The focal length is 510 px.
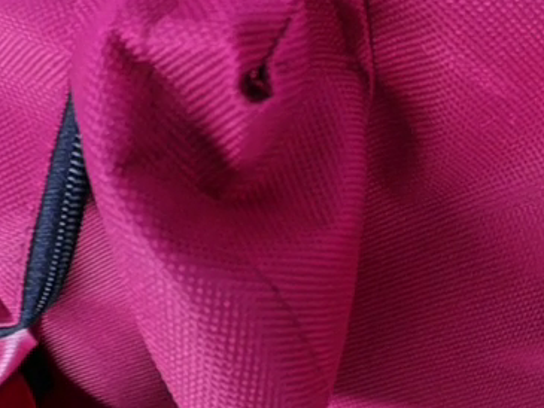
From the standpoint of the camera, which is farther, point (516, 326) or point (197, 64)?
point (516, 326)

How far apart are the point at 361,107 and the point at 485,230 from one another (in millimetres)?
34

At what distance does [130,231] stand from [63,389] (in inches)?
4.12

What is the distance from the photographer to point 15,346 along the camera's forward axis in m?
0.13

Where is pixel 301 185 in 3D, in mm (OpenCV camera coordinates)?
(5, -3, 83)

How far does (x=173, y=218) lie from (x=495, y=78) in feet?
0.20

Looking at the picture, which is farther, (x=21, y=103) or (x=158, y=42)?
(x=21, y=103)

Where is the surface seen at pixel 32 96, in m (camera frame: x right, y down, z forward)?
(-0.054, -0.025, 0.105)

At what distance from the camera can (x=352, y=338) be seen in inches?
4.23

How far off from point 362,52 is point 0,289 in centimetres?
11.2

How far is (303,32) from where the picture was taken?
0.08 m

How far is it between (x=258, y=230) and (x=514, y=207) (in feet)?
0.16

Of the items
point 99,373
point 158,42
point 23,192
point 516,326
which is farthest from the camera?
point 99,373

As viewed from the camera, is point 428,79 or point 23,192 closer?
point 428,79

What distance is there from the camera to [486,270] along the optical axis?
0.09 m

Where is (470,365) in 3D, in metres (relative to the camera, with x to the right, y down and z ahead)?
(0.043, 0.034, 0.100)

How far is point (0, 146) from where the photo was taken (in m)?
0.11

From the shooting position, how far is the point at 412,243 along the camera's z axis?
9.8 cm

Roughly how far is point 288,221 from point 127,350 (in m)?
0.07

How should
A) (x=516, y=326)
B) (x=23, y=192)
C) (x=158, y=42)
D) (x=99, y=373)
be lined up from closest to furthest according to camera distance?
(x=158, y=42) → (x=516, y=326) → (x=23, y=192) → (x=99, y=373)

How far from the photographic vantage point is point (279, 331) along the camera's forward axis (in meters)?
0.08

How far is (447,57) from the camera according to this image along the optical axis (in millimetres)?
85

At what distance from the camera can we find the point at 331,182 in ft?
0.28
